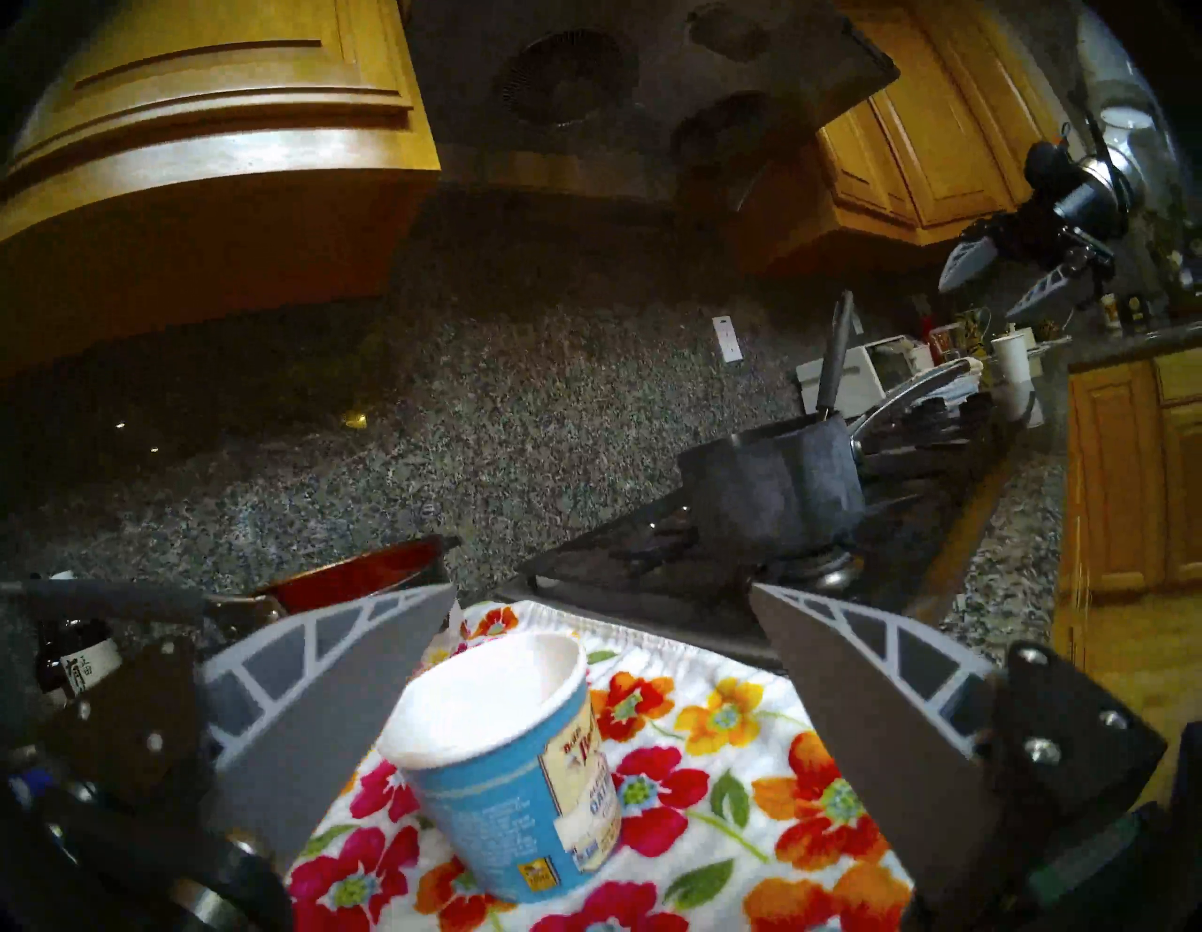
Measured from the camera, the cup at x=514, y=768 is 14 centimetres away.
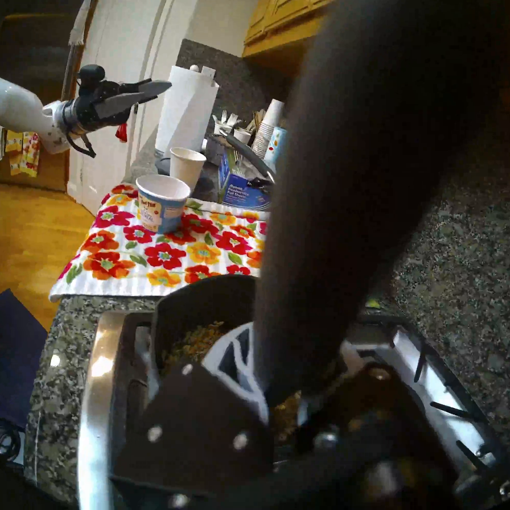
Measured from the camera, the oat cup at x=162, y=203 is 41 centimetres away.
